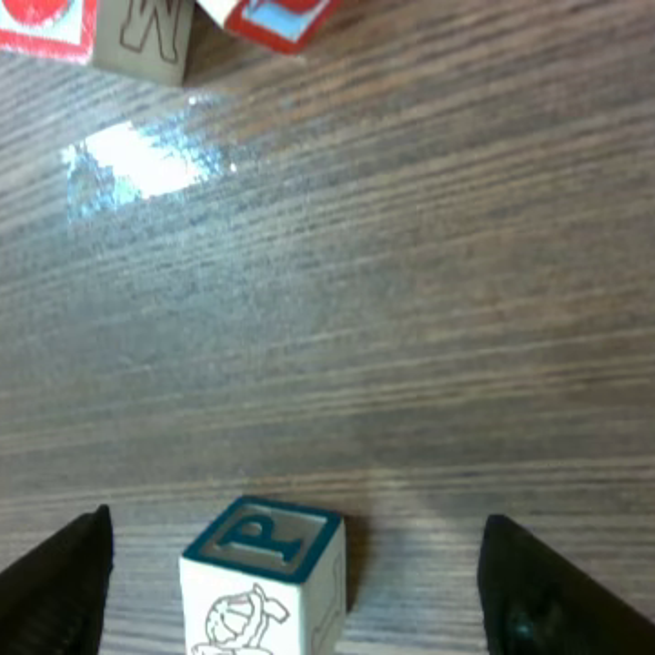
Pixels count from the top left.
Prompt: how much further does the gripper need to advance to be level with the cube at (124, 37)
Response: 53 mm

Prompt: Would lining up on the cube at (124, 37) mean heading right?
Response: no

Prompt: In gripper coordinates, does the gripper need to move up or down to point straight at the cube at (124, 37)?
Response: up

